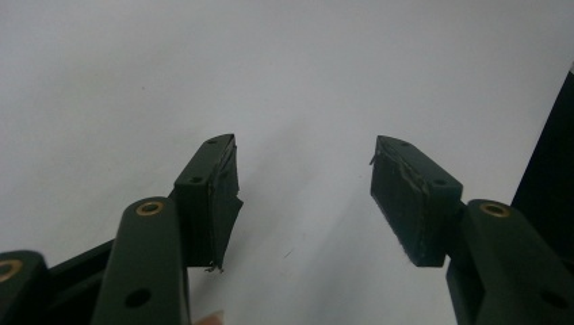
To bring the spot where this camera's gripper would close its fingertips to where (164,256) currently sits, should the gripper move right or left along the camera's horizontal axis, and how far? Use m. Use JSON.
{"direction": "left", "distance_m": 0.030}

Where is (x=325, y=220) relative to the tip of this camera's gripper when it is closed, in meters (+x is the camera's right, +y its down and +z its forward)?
(0.014, 0.032, 0.035)

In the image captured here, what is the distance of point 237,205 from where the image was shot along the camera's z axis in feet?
0.426

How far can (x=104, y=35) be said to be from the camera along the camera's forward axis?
0.483 ft

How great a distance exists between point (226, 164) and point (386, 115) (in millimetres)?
113

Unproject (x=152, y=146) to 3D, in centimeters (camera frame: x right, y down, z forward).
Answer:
(-6.2, -0.7, 13.5)

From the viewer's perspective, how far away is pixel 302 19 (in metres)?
0.179

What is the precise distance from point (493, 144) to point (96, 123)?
0.222 metres

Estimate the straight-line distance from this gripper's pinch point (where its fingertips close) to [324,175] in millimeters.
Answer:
46

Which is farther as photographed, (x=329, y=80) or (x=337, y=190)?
(x=329, y=80)

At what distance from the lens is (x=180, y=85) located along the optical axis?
14.8 centimetres

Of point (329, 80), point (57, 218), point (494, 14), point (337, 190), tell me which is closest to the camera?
point (57, 218)

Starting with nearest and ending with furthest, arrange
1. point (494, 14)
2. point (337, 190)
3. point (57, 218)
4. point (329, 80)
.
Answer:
point (57, 218)
point (337, 190)
point (329, 80)
point (494, 14)

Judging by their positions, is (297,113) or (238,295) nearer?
(238,295)

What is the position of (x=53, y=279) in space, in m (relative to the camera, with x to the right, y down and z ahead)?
(-0.050, 0.025, 0.063)

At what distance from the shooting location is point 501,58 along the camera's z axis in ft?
0.688

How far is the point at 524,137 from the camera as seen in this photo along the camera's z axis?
0.191 meters

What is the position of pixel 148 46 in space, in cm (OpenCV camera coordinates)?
(-7.2, -6.0, 15.1)

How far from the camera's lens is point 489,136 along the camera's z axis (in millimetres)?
185

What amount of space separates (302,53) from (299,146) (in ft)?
0.193

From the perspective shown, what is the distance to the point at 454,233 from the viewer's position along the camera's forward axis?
0.073m

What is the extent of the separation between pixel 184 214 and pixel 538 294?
0.242ft

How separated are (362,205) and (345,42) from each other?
0.101 m

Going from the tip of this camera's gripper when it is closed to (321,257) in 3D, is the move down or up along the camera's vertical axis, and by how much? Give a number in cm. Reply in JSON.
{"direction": "down", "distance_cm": 4.9}

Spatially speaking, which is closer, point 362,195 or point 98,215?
point 98,215

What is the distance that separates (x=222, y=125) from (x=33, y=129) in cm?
8.0

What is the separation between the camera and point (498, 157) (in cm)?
18.1
